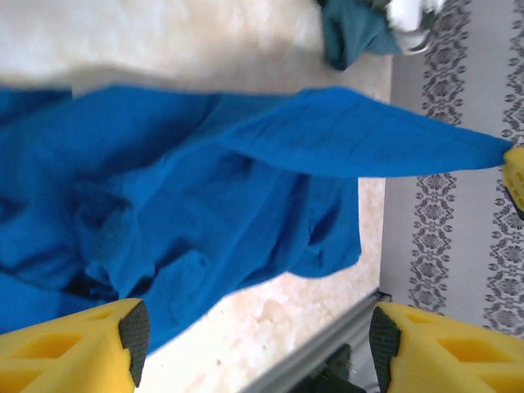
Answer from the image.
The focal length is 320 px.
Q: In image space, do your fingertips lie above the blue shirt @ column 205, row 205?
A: No.
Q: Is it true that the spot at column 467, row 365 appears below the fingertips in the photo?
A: Yes.
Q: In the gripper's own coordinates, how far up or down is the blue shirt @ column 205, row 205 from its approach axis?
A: You'd move 0.050 m down.
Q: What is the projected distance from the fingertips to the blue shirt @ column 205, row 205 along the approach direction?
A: Approx. 0.168 m.
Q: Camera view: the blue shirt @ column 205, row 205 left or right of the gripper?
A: Pretty sure it's left.
